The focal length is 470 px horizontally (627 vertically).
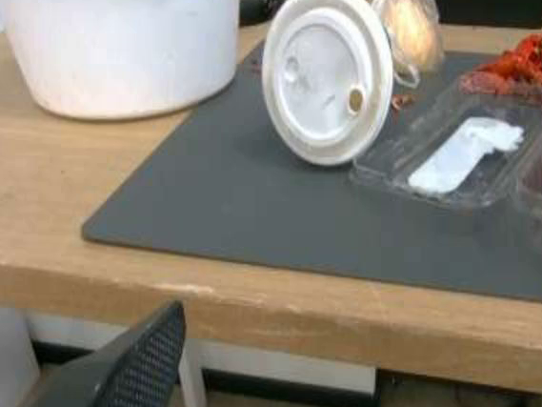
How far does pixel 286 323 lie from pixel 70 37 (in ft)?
0.865

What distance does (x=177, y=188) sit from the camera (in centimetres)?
32.4

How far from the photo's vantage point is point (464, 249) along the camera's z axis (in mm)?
247

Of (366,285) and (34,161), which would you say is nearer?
(366,285)

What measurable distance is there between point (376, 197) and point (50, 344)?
4.121 feet

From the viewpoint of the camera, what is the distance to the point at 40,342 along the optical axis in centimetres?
133.0

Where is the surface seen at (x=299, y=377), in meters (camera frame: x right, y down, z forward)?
(0.076, 0.342, 1.194)

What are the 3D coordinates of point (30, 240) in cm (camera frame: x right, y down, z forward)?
(-13.9, 1.7, 29.2)

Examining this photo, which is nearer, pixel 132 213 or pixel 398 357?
pixel 398 357

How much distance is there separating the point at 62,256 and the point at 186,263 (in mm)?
72

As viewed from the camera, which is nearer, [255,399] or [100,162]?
[100,162]

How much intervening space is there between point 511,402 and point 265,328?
1.165 meters

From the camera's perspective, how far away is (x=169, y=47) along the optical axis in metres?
0.401

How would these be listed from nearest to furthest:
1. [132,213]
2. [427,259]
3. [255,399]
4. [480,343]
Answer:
[480,343] < [427,259] < [132,213] < [255,399]

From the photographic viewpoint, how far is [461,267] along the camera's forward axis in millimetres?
234

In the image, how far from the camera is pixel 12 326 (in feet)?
4.008

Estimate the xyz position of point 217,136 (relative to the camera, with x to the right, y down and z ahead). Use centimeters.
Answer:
(-4.1, -3.9, 38.5)

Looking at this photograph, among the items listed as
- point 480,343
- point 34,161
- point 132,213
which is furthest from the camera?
point 34,161

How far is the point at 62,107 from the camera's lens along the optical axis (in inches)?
16.72

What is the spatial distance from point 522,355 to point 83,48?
35.1cm

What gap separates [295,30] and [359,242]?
0.116 metres

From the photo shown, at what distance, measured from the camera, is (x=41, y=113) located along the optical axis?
446 mm

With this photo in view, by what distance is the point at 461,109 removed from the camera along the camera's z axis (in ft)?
1.277
